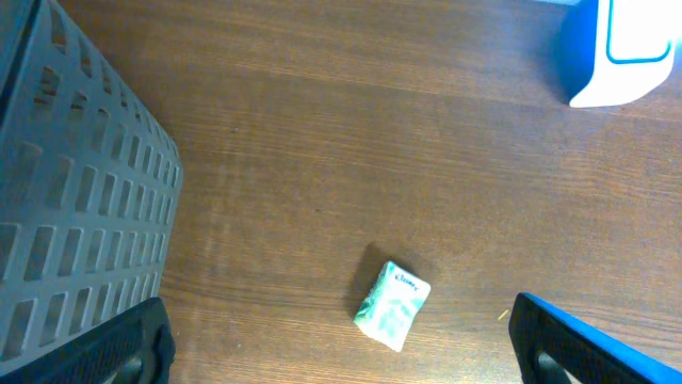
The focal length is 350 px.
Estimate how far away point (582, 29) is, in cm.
39.9
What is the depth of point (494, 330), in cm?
38.2
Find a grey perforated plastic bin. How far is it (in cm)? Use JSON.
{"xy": [91, 170], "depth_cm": 21.4}
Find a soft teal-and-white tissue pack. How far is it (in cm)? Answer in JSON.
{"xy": [396, 298], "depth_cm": 35.6}
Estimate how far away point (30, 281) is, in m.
0.175
